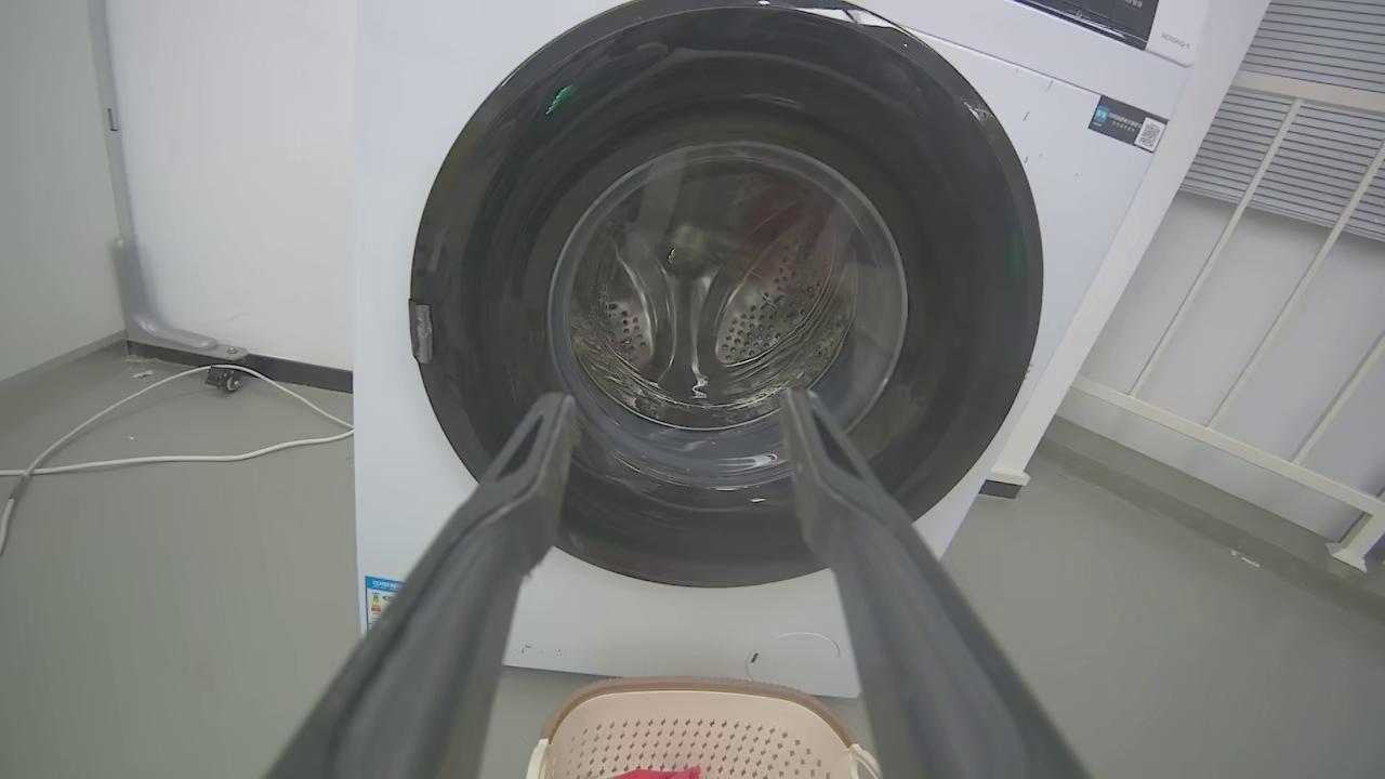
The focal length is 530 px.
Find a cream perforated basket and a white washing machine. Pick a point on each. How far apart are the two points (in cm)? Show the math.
Cream perforated basket: pixel (606, 713), depth ≈ 50.6 cm
White washing machine: pixel (1082, 196), depth ≈ 42.1 cm
Offset across the image ≈ 61.8 cm
Depth offset = 50.6 - 42.1 = 8.5 cm
Distance = √(offset across the image² + depth offset²) = √(61.8² + 8.5²) = 62.4 cm
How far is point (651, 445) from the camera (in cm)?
53.3
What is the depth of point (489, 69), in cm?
36.1
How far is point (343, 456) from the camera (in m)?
0.935
